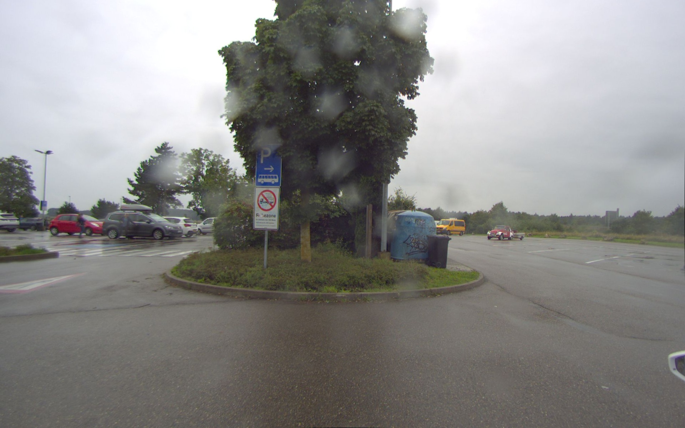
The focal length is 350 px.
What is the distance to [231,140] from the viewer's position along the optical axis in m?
7.65

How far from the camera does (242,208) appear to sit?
12217mm

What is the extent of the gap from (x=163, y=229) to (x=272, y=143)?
17.6 m

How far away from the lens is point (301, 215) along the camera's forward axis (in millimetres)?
8248

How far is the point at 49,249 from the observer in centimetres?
1268

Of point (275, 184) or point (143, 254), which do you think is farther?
point (143, 254)

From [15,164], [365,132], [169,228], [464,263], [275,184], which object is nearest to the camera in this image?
[365,132]

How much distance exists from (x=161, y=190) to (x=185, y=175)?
6403 mm

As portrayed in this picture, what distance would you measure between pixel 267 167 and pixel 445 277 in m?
4.80

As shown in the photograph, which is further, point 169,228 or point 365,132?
point 169,228

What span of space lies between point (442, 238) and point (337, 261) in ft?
11.4

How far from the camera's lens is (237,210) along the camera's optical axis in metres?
11.9

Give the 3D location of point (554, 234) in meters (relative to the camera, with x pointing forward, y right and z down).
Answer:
(56.35, 33.66, 2.78)

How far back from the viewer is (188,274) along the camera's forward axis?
7.83 metres

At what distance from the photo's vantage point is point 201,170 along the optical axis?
6905cm

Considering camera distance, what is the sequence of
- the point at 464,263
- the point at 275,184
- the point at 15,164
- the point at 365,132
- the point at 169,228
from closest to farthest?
the point at 365,132 → the point at 275,184 → the point at 464,263 → the point at 169,228 → the point at 15,164

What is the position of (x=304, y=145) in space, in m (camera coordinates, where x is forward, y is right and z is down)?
(7.44, -0.86, -1.45)

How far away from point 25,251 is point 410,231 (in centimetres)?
1294

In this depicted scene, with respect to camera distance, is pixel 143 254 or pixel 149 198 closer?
pixel 143 254

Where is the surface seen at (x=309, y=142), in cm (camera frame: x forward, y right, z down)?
(743, -76, -151)

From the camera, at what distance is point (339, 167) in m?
7.66

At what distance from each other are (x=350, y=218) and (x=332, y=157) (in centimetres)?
559

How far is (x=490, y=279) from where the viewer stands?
895cm
